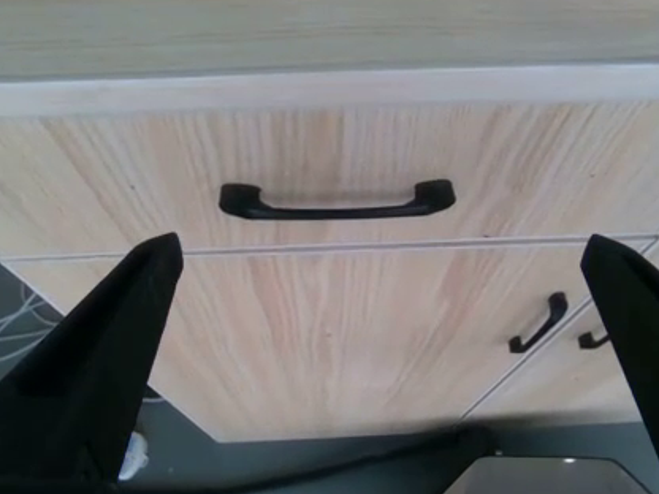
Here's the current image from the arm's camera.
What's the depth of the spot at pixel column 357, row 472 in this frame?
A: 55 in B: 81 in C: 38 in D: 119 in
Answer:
C
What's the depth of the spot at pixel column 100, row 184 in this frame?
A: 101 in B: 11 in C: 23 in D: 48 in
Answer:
B
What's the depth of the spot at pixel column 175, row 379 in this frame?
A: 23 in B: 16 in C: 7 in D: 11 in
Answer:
A
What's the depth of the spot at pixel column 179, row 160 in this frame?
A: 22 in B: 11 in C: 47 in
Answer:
B
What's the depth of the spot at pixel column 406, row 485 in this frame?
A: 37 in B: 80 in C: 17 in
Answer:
A
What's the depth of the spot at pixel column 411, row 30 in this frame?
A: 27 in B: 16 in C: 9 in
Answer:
C
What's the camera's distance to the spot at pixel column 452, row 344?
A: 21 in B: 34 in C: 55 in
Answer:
A
